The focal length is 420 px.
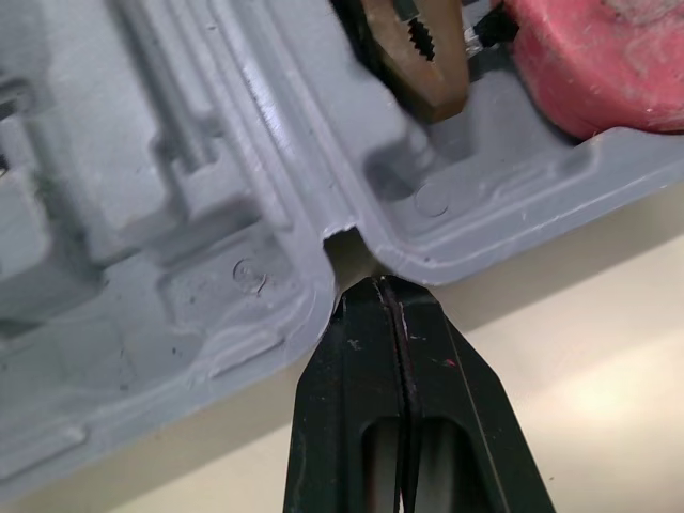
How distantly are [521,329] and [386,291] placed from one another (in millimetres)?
36

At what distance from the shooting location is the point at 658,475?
93 mm

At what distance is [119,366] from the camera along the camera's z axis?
3.69 inches

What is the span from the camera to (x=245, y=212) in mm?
93

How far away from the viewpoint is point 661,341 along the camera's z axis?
97mm

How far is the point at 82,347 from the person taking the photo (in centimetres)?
9.7

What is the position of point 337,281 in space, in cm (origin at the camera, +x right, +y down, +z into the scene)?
(-0.2, 0.5, 8.9)

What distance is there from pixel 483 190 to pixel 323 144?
0.125ft

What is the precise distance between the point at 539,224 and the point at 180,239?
0.078 m

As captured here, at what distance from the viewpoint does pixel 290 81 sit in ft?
0.284

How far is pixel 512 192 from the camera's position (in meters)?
0.092

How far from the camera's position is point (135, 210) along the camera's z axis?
90 millimetres

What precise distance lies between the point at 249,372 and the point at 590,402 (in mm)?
78

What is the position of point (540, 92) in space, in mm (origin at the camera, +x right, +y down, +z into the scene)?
(44, -37, 94)

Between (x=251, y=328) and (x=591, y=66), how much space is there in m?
0.086

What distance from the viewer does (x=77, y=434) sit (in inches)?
3.26

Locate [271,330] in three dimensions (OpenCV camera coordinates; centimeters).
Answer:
(-1.5, 1.5, 8.4)

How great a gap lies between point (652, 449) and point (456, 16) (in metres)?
0.106
